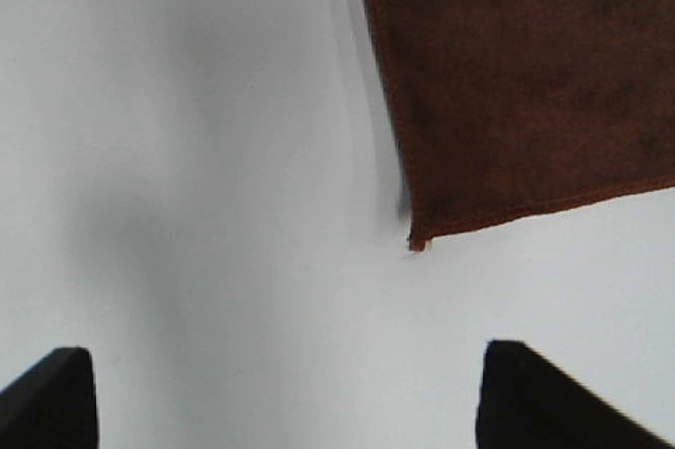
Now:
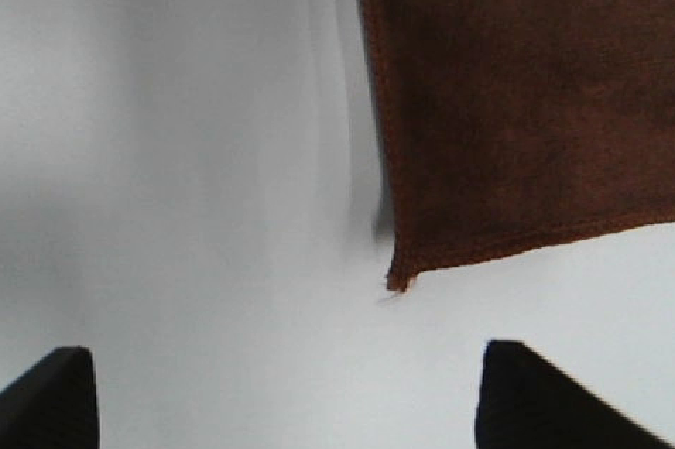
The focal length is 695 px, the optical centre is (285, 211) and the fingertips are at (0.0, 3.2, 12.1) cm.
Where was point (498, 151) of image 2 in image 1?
[487, 145]
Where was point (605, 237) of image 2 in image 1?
[582, 208]
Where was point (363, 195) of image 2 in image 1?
[387, 185]
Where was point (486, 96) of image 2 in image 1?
[472, 104]
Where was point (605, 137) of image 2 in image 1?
[570, 130]
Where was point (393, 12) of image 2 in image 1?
[397, 48]
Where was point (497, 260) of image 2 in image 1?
[494, 227]
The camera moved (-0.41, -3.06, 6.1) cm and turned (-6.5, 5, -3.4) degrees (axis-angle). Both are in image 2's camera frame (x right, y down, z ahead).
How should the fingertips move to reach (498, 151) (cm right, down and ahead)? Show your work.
In image 1: (487, 145)
Lens distortion: small
With the camera's turn undone = (487, 145) rotated by (6.5, -5, 3.4) degrees = (431, 77)
Shift in y = 77 - 151 = -74 px
Pixels from centre = 77 - 211 = -134 px
Depth = (focal length × move down - pixels from centre × move ahead) / shift = (695 × (-3.06) - (-134) × 6.1) / (-74) = (-2126.7 - (-817.4)) / (-74) = -1309.3 / (-74) = 17.7 cm
Right of the camera = (x - centre x) × depth / focal length = (498 - 285) × 17.7 / 695 = 5.4 cm
Down from the camera = (y - centre y) × depth / focal length = (151 - 211) × 17.7 / 695 = -1.5 cm
Offset = (right, down, depth) - fingertips = (5.4, -1.5, 17.7) - (0.0, 3.2, 12.1) = (5.4, -4.7, 5.6) cm
Would the fingertips close on that exact spot? no
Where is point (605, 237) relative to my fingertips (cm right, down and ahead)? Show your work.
In image 1: (582, 208)
Lens distortion: small
With the camera's turn undone = (582, 208) rotated by (6.5, -5, 3.4) degrees = (516, 146)
Shift in y = 146 - 237 = -91 px
Pixels from centre = 146 - 211 = -65 px
Depth = (focal length × move down - pixels from centre × move ahead) / shift = (695 × (-3.06) - (-65) × 6.1) / (-91) = (-2126.7 - (-396.5)) / (-91) = -1730.2 / (-91) = 19.0 cm
Right of the camera = (x - centre x) × depth / focal length = (605 - 285) × 19.0 / 695 = 8.7 cm
Down from the camera = (y - centre y) × depth / focal length = (237 - 211) × 19.0 / 695 = 0.7 cm
Offset = (right, down, depth) - fingertips = (8.7, 0.7, 19.0) - (0.0, 3.2, 12.1) = (8.7, -2.5, 6.9) cm
Would the fingertips close on that exact spot? no
